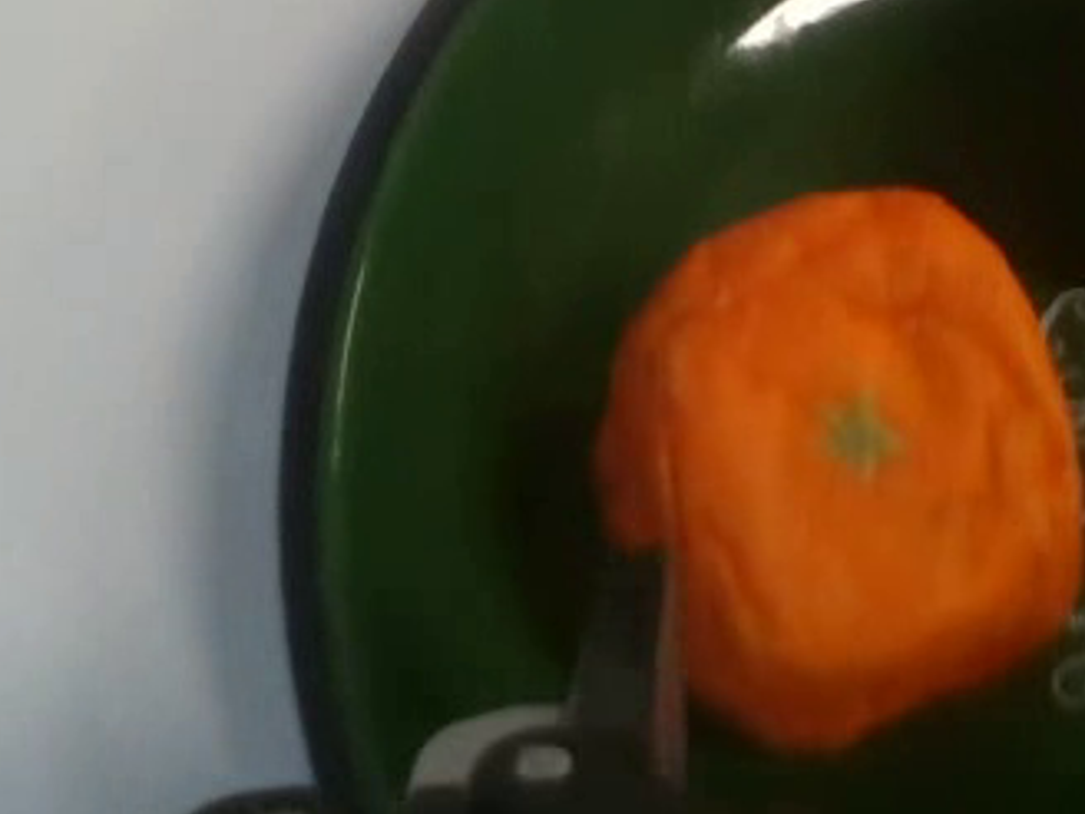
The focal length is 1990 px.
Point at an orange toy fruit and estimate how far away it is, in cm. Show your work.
Location: (841, 425)
Endpoints: (731, 226), (946, 692)
Size in the image = sqrt((946 - 731)^2 + (692 - 226)^2) = 513 px
Real size: about 6.0 cm
Depth = focal length * real size / size in the image = 1990 * 6.0 / 513 = 23.3 cm
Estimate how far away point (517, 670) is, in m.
0.25
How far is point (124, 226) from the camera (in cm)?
26.7
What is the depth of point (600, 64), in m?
0.27
